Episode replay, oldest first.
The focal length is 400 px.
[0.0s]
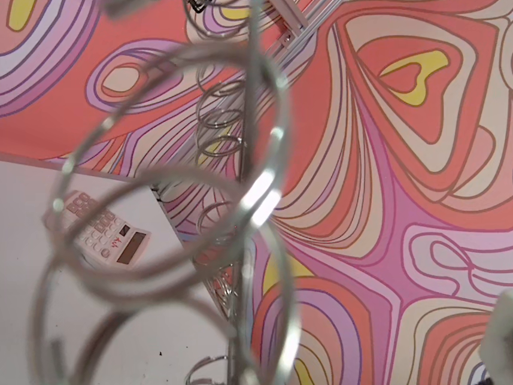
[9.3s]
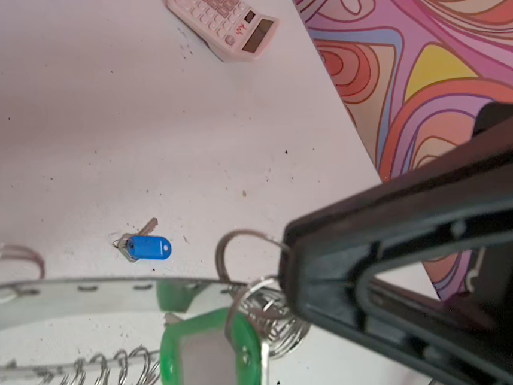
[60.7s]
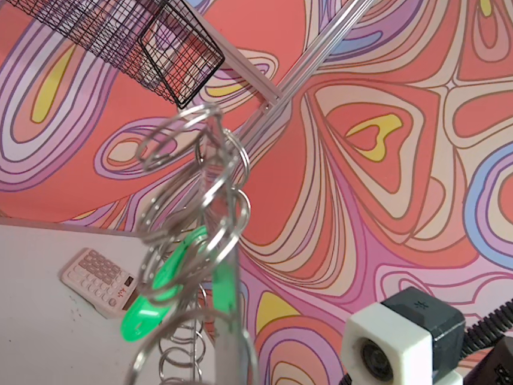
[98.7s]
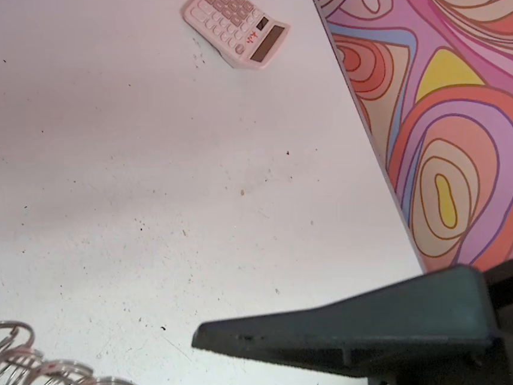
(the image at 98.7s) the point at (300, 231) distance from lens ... 24 inches
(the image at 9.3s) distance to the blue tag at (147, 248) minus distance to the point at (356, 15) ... -16 inches
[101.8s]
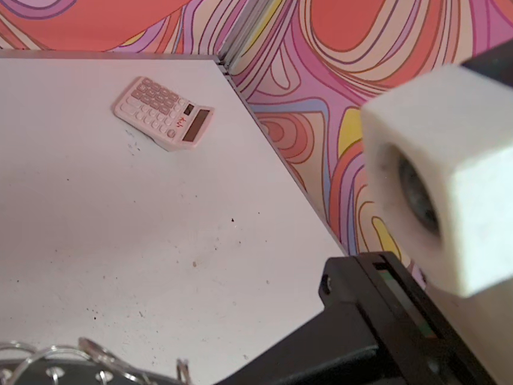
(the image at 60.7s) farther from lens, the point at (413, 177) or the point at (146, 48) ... the point at (413, 177)
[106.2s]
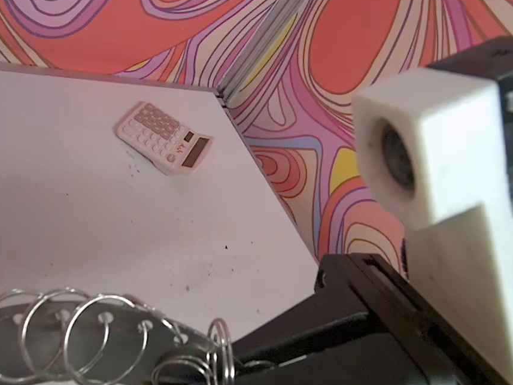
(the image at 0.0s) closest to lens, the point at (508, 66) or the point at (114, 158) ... the point at (508, 66)
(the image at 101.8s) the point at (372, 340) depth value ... 5 inches
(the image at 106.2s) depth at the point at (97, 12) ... 25 inches
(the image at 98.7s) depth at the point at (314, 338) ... 4 inches
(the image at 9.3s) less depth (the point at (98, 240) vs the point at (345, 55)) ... the point at (98, 240)
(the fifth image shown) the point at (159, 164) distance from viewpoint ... 25 inches
